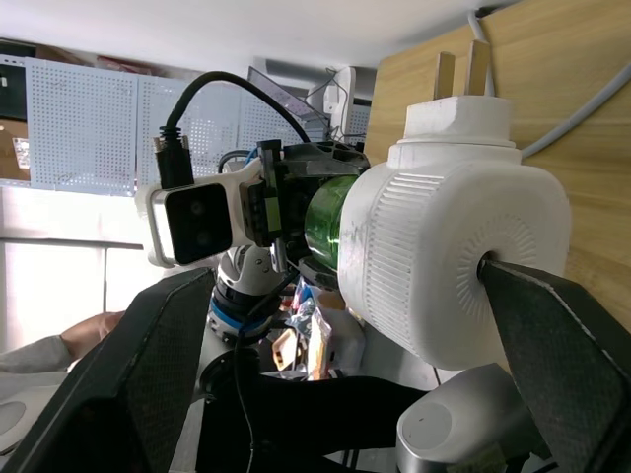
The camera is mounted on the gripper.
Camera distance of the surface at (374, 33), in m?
The depth is 0.546 meters.

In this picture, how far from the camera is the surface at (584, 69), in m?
Approximately 0.269 meters.

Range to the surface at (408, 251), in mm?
97 millimeters from the camera.

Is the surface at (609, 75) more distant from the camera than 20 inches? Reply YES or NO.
NO

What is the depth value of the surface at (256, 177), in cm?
Around 23.3 centimeters.

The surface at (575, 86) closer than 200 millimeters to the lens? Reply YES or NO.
NO

